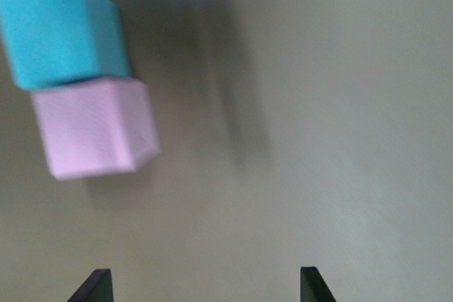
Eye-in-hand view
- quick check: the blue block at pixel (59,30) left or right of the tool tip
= left
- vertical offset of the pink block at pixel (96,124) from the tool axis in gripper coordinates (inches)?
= up by 2.9
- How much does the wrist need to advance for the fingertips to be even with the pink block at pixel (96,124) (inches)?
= 2.3
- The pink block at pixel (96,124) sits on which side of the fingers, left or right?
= left
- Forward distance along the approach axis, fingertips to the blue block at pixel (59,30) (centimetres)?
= 6.4
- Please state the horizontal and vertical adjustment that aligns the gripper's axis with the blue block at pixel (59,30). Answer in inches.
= left by 4.0; up by 5.4
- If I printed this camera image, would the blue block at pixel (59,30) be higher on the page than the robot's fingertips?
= yes
